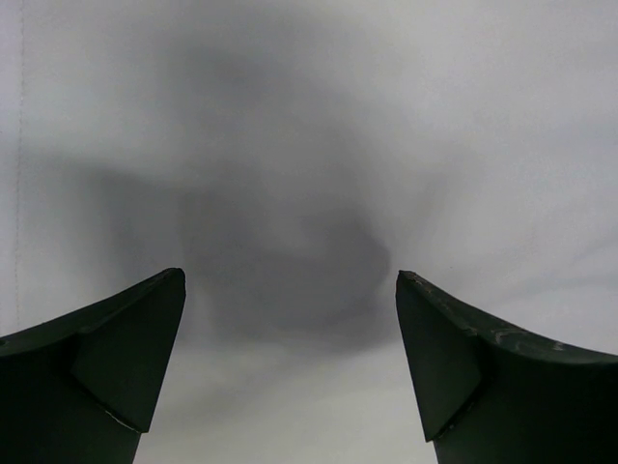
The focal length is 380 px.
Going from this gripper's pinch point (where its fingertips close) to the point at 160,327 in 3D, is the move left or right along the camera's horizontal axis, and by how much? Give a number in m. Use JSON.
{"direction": "left", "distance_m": 0.042}

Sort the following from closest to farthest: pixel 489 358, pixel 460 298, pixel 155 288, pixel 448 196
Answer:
pixel 489 358, pixel 155 288, pixel 448 196, pixel 460 298

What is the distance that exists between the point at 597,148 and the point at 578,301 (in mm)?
76

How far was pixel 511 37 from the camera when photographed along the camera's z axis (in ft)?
0.389

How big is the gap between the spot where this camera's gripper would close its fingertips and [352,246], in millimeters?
30

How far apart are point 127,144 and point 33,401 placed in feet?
0.290

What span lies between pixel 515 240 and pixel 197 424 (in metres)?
0.189

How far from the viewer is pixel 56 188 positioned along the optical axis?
0.137m

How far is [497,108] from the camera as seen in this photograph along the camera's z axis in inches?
5.10

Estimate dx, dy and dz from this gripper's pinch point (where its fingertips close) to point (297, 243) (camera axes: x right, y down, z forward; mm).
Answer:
(4, -14, 4)

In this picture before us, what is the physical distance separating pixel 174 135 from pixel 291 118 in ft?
0.133

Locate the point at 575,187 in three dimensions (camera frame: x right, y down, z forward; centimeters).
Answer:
(10.6, -1.9, 14.6)

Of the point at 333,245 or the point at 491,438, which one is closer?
the point at 491,438

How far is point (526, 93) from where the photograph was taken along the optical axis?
0.127 meters

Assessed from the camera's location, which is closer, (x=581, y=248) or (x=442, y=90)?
(x=442, y=90)

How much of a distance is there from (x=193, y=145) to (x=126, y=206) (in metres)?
0.036

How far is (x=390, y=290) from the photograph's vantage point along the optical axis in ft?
0.551

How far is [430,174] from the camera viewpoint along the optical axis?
14.1 cm

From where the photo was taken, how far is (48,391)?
0.235 ft

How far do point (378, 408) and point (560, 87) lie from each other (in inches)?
6.88

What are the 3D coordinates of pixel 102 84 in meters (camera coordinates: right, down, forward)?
(-0.064, -0.048, 0.120)

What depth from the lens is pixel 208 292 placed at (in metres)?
0.164

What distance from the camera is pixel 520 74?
0.408 ft

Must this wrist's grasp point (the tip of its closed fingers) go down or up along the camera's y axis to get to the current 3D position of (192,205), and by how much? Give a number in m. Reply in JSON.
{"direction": "up", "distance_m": 0.028}

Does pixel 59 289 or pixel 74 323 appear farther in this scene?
pixel 59 289

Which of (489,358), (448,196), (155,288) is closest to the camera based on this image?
(489,358)

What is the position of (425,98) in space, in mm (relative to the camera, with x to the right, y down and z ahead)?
(42, -46, 127)
